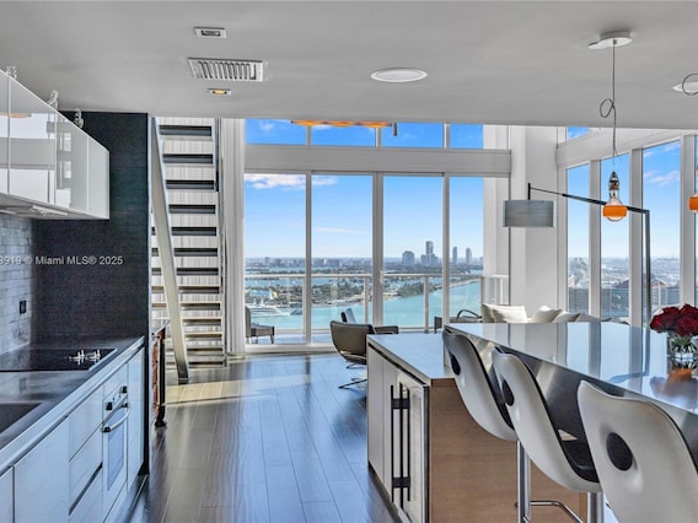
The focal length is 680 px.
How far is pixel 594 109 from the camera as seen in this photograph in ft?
16.0

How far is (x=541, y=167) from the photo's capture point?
10.6 m

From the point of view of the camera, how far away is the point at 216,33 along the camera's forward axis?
10.1 feet

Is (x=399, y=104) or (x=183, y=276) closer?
(x=399, y=104)

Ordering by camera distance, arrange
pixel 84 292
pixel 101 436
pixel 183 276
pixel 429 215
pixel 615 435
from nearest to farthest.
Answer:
pixel 615 435, pixel 101 436, pixel 84 292, pixel 183 276, pixel 429 215

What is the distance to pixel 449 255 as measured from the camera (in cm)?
1102

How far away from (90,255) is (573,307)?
7704 millimetres

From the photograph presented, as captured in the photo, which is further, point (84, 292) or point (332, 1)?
point (84, 292)

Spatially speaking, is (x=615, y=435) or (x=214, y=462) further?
(x=214, y=462)

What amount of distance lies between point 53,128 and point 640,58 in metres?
2.97

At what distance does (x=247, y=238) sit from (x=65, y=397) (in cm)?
791

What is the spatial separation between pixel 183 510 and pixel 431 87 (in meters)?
2.92

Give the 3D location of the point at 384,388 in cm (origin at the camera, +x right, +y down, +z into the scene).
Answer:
(21, 78, 413)

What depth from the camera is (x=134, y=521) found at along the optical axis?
380 cm

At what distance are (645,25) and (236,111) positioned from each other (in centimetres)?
273

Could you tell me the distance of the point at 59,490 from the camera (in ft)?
8.19

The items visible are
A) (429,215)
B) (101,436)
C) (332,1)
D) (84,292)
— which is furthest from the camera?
(429,215)

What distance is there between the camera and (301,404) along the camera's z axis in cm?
672

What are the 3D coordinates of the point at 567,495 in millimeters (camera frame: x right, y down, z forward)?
(1094, 1174, 3383)

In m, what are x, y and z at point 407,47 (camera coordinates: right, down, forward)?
(0.28, -1.04, 3.29)

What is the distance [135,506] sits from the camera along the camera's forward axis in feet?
13.2

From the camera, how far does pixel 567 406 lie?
2.61 m

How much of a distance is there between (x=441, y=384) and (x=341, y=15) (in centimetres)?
174
